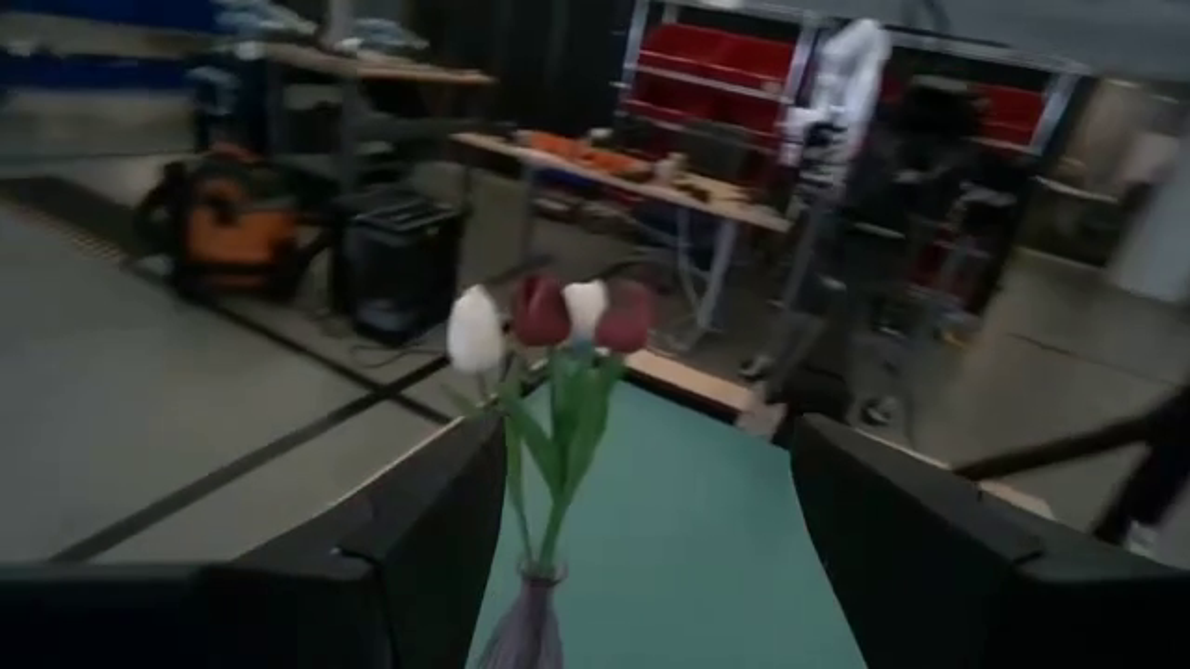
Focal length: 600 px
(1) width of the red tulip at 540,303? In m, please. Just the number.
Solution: 0.032
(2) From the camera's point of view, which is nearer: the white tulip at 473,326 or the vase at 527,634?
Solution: white tulip
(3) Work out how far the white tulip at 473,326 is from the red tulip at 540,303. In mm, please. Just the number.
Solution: 45
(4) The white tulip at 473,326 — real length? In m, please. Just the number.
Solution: 0.049
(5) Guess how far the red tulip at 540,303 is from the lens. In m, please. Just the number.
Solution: 0.360
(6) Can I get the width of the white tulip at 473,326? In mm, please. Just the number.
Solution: 29
